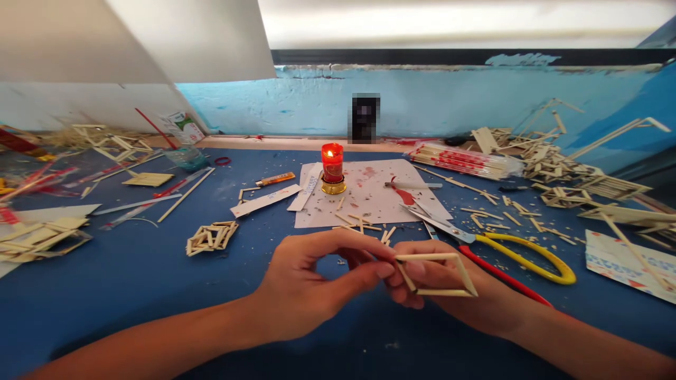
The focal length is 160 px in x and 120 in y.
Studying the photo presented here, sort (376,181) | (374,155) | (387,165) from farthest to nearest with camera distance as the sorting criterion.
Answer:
1. (374,155)
2. (387,165)
3. (376,181)

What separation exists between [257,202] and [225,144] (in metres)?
0.357

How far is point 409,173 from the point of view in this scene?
39.2 centimetres

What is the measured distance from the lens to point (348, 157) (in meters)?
0.457

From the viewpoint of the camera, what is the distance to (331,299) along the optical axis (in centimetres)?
10.7

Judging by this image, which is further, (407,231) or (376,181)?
(376,181)

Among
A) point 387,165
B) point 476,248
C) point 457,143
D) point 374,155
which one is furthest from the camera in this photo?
point 457,143

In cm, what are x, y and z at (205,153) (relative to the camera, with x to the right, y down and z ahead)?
(-37.7, -14.1, 47.1)

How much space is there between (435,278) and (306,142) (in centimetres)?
53.1

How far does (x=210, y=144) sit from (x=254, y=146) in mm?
154

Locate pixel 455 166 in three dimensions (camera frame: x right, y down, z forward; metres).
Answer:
(0.291, -0.076, 0.400)

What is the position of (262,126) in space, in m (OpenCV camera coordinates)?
(-0.255, -0.289, 0.559)

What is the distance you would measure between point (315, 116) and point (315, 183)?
0.328 m

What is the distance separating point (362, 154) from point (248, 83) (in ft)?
1.312

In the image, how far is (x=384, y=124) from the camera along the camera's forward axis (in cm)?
51.2

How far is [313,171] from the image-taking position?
0.391 m

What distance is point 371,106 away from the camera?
0.477 m

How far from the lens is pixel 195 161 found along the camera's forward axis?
394mm

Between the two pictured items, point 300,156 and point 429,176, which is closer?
point 429,176

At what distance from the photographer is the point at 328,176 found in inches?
12.04

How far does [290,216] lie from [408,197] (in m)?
0.238

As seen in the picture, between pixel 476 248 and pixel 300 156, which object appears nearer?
pixel 476 248

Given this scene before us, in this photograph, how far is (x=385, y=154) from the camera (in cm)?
46.2
